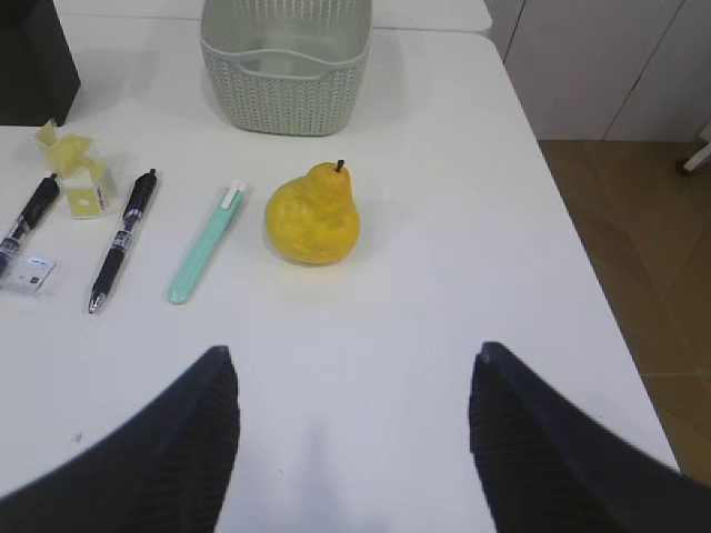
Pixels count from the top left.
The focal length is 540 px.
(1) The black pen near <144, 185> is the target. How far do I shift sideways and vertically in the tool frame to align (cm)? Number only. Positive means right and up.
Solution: [-16.9, -7.3]
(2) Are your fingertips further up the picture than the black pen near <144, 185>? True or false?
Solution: False
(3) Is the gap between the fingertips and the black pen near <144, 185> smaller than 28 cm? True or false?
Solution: False
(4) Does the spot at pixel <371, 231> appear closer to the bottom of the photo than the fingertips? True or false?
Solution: False
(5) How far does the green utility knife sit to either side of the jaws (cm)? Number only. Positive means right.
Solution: -11.5
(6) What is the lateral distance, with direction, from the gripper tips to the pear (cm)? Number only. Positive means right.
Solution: -2.4
